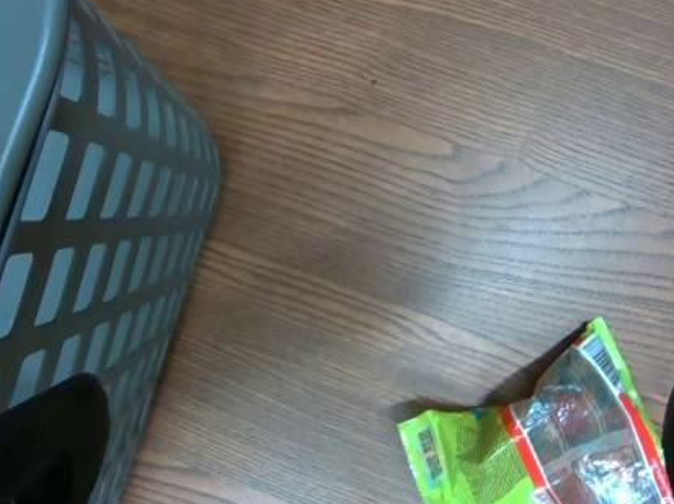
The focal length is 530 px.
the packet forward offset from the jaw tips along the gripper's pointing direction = 16.7 centimetres
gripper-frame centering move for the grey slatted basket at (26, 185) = left: 7.5 centimetres; up: 2.9 centimetres
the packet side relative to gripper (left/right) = right
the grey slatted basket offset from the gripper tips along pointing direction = 3.3 centimetres
